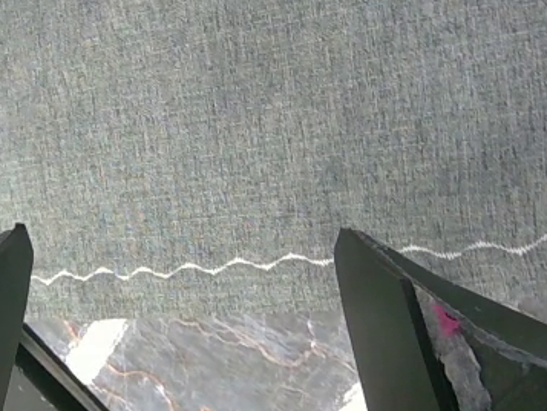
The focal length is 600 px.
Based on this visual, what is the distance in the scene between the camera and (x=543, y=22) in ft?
0.657

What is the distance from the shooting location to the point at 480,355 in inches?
3.26

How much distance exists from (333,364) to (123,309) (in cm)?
9.8

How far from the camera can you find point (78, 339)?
289 millimetres

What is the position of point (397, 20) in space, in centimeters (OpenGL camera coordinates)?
(4.3, 6.5, -21.4)

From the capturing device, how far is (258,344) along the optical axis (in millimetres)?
257

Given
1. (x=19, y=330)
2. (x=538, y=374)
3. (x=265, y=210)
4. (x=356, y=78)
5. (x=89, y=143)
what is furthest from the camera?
(x=89, y=143)

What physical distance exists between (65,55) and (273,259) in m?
0.131

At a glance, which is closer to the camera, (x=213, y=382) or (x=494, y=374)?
(x=494, y=374)

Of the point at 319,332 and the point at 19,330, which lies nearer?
the point at 19,330

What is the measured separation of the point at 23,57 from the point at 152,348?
150 millimetres

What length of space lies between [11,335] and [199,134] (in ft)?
0.441

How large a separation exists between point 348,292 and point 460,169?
93 mm

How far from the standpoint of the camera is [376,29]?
0.710 feet

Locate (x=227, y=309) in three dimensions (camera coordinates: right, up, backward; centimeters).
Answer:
(-2.0, -4.4, -25.8)

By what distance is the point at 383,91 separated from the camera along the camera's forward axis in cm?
22.0

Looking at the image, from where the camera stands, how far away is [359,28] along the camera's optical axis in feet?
0.716

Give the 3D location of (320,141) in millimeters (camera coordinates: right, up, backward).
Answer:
(18, 24, -231)

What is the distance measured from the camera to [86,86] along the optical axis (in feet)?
0.853

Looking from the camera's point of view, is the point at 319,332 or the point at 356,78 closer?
the point at 356,78

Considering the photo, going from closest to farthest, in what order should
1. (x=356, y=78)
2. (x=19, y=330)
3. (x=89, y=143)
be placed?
1. (x=19, y=330)
2. (x=356, y=78)
3. (x=89, y=143)

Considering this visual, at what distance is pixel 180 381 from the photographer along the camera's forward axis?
0.897 ft

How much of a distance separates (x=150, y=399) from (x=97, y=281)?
60 mm
